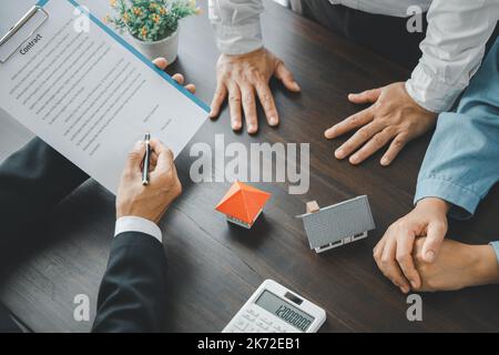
> How long is the miniature house model near (337, 223) in actual size, in cm? No need to be exact. Spell it out.
Nine centimetres
> Find the true width of the orange paper house model near (243, 204). Measure in cm. No need to be exact. Spell it out.
Six centimetres
> Length of the straight line joining the miniature house model near (337, 223) and the white calculator near (276, 312), in cm? No need to be exact. Spell it out.
Fourteen centimetres
